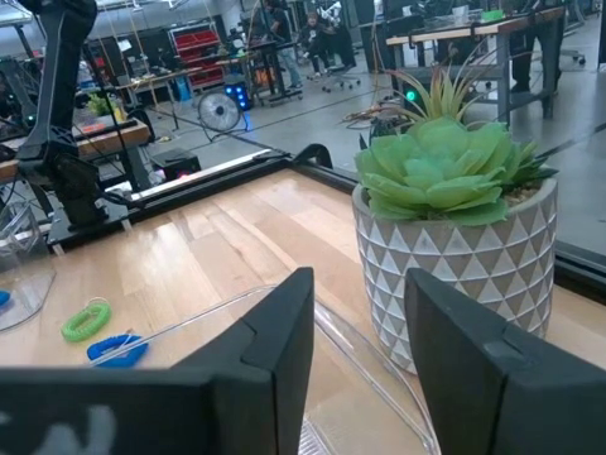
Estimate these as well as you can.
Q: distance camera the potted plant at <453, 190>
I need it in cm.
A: around 20.5cm
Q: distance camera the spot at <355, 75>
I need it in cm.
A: around 438.2cm
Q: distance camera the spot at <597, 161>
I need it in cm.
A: around 244.5cm
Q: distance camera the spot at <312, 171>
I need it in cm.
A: around 74.3cm
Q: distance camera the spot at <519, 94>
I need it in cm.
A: around 329.7cm
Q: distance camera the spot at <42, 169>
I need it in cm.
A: around 62.5cm
